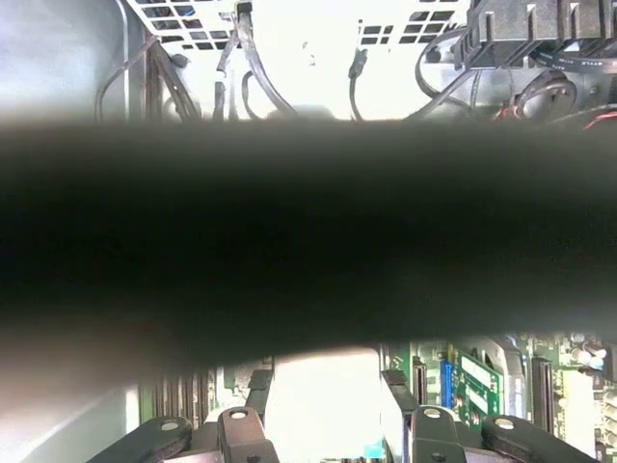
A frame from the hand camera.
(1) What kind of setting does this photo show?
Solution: It shows the inside of what looks like an open computer case.
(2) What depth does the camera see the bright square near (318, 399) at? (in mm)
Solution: Close to 183 mm.
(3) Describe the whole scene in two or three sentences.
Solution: The camera looks into what appears to be an open computer case, with cables near a pale vented panel at the top and green circuit boards at the bottom. A wide, blurry black band crosses the middle and hides much of the view. Dark gripper fingers reach in from the bottom edge on either side of an overexposed white area.
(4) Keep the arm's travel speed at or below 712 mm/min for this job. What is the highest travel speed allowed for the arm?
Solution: The highest travel speed allowed is 712 mm/min.
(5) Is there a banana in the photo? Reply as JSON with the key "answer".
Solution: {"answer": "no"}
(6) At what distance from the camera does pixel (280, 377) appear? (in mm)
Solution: Depth: 182 mm.
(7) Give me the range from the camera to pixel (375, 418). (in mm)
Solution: It's 183 mm away.
